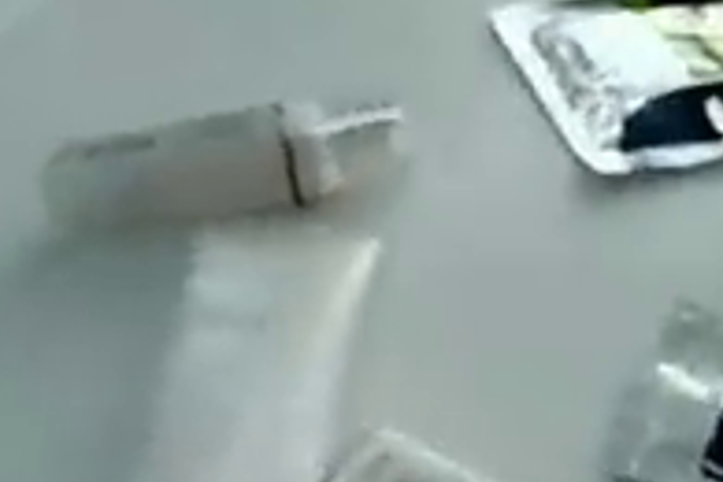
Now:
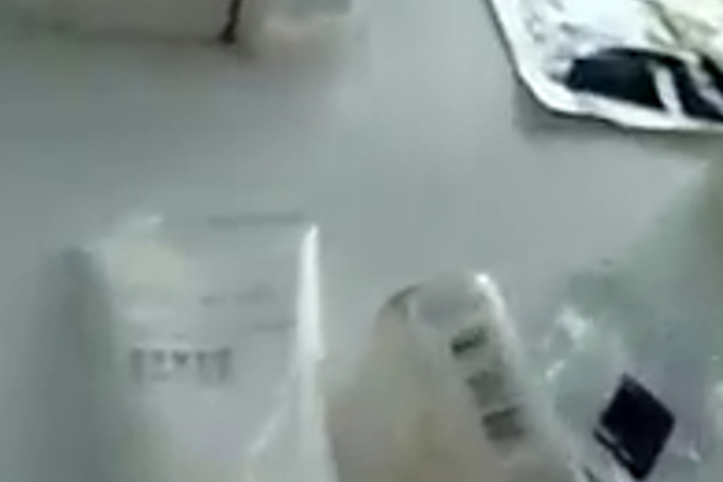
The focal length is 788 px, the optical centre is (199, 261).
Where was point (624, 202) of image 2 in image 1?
[696, 241]
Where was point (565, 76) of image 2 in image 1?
[617, 139]
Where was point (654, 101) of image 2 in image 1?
[710, 133]
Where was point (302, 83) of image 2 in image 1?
[363, 223]
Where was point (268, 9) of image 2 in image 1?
[319, 167]
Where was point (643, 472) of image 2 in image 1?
out of view
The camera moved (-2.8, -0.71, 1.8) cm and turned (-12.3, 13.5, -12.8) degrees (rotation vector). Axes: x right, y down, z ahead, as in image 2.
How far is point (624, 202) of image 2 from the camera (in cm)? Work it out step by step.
Same point in image 1: (696, 241)
Lens distortion: too large to triangulate
Depth by eye: about 22.3 cm
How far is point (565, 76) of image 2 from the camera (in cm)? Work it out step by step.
Same point in image 1: (617, 139)
Lens distortion: too large to triangulate
Depth by eye: about 24.6 cm
